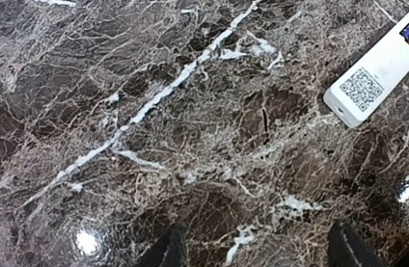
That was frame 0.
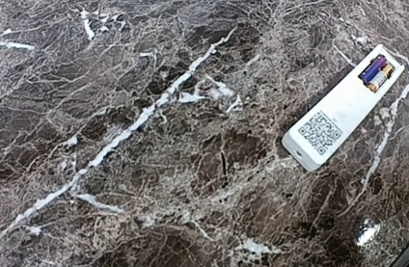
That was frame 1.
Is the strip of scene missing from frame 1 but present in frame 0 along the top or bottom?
Bottom.

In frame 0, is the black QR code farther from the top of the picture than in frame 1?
No.

